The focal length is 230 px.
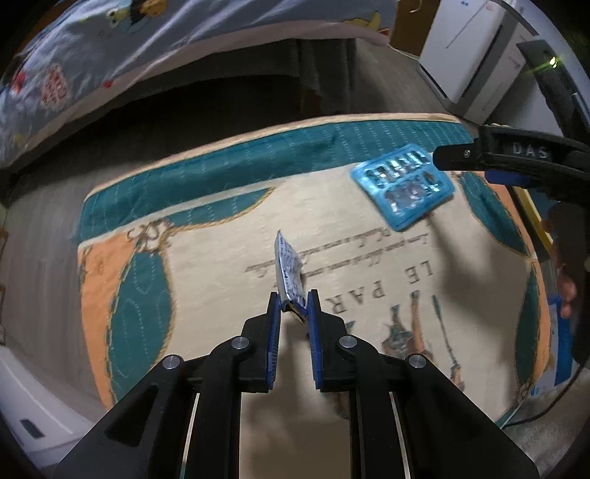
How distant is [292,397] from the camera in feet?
0.429

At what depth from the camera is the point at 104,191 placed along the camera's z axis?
0.550 feet

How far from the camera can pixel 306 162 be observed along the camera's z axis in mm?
189

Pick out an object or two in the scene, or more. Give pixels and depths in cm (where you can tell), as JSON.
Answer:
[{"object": "mat", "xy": [221, 295], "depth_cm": 15.1}, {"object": "blue blister pack", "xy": [403, 187], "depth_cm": 17.9}, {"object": "small foil wrapper", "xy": [289, 271]}]

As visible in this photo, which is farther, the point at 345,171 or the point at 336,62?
the point at 336,62

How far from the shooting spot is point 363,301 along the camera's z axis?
0.156 m

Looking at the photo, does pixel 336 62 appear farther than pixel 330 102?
No

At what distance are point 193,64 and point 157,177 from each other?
35.8 cm

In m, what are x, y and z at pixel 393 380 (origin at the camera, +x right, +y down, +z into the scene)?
(0.033, 0.046, 0.061)

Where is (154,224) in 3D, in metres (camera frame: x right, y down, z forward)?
(-0.118, -0.016, 0.164)

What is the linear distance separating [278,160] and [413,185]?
0.403ft

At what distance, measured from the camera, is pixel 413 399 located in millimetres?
49

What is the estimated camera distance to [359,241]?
170 mm

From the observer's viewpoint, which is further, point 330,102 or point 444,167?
point 330,102

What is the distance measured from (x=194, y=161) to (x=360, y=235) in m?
0.154

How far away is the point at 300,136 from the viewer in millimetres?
192

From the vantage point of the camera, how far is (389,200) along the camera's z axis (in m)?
0.176

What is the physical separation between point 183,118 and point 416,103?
0.784 m
